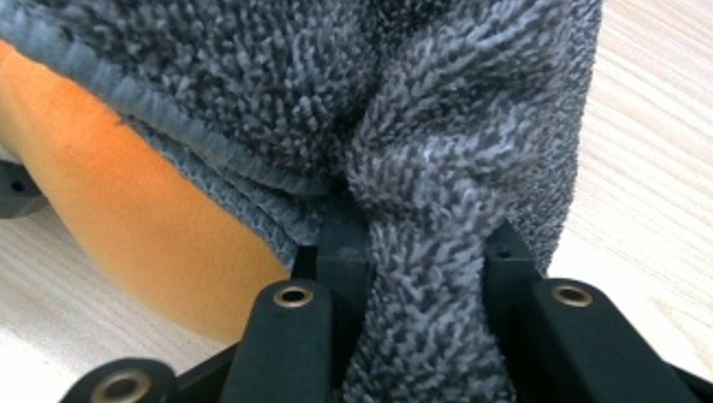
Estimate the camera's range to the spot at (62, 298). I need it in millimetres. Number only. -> 160
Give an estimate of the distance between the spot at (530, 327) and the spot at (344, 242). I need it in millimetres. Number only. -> 31
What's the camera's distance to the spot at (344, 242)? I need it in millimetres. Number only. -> 79
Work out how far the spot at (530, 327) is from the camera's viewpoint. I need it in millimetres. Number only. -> 69
